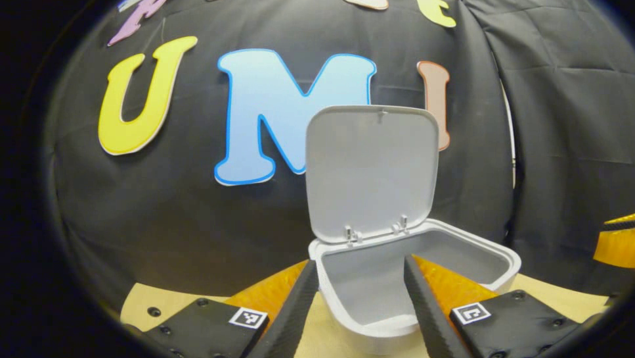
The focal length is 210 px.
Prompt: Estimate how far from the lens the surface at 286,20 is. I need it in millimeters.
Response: 427 millimeters

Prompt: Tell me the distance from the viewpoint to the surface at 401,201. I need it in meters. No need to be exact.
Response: 0.32 meters

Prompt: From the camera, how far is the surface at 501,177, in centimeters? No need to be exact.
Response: 58 centimeters

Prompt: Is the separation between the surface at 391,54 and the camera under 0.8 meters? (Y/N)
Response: Y

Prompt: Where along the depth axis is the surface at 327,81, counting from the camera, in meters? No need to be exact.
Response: 0.46 meters

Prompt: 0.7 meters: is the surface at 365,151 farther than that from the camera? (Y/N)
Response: N

